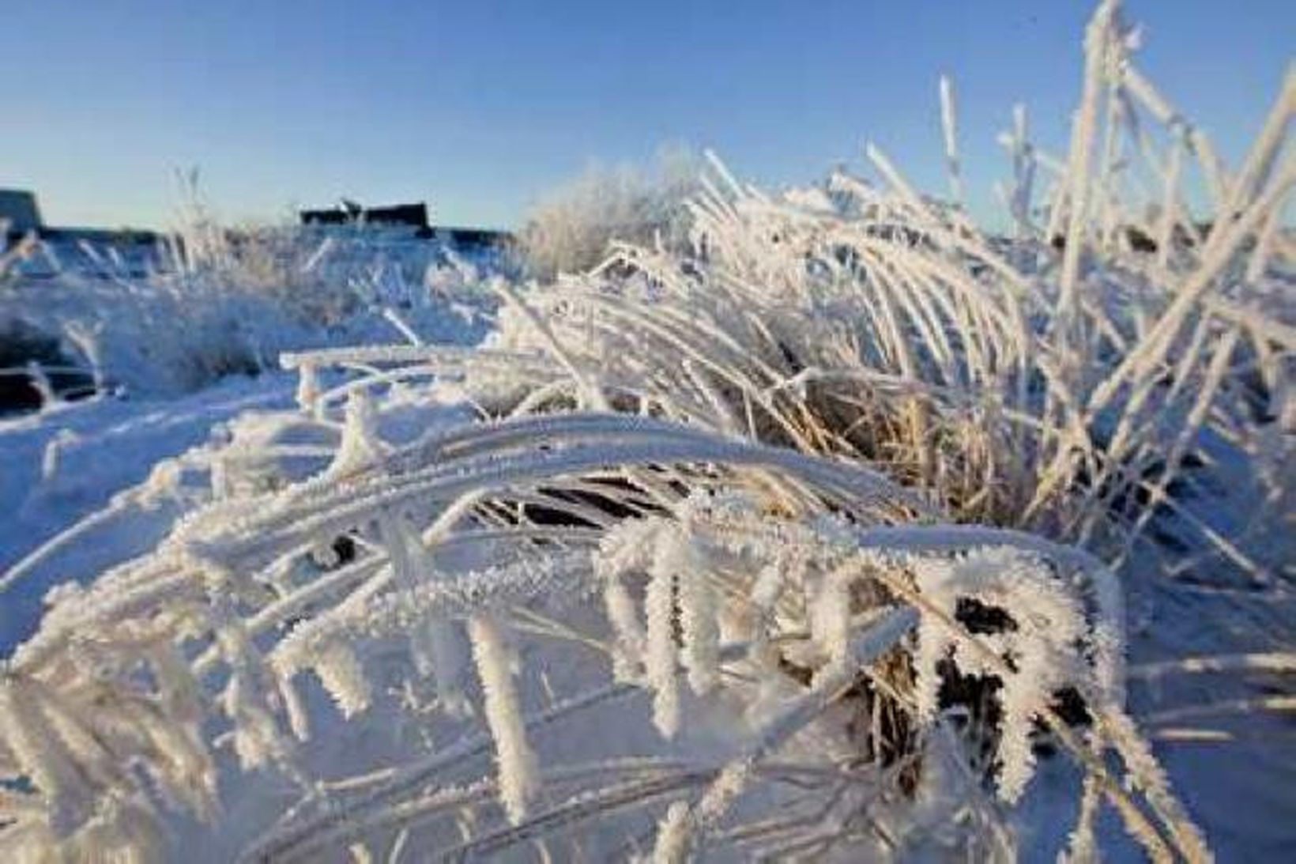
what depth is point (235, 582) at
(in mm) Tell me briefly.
About 725mm.
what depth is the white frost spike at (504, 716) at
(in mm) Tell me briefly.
About 709mm.
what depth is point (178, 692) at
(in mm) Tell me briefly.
About 801mm.
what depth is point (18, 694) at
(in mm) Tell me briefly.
About 756mm.
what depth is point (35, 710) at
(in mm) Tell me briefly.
About 762mm.
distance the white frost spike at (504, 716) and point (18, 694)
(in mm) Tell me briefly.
About 246mm, straight-line.
